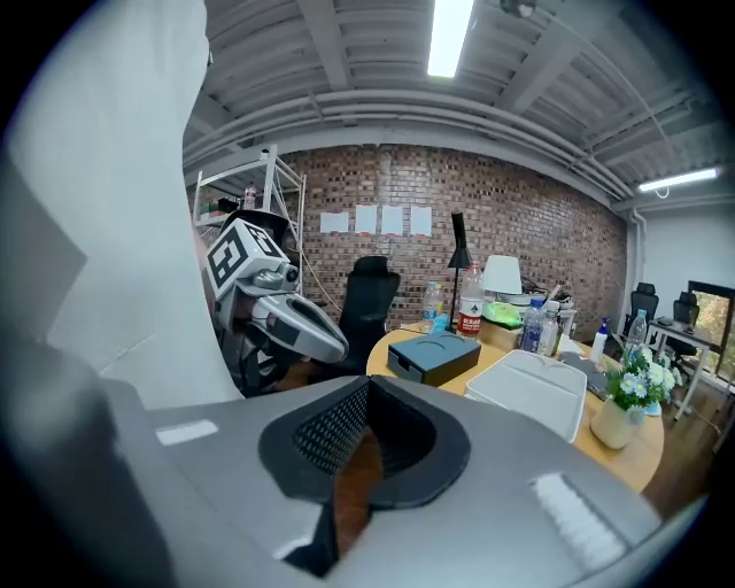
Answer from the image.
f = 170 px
- What depth would a depth sensor at the camera report for the dark blue box located at <435, 355>, in feet?
= 1.4
- distance camera point <446, 209>
Answer in feet.
= 5.4
- Which is more close to camera, point <245, 177> or point <525, 354>?
= point <525, 354>
- Seen from the camera, which is farther off, point <471, 268> or point <351, 134>?
= point <351, 134>
- i need the depth for point <381, 195>
Answer in feet.
= 5.6
- In this picture, how far from the camera is point <361, 141>, in feet?
= 5.1
- Give me the direct distance from the dark blue box located at <435, 355> to point <525, 354>. Answer in feet.
= 0.8
- What is the direct line distance between point <245, 177> and point <381, 195>, in feet?
= 4.6
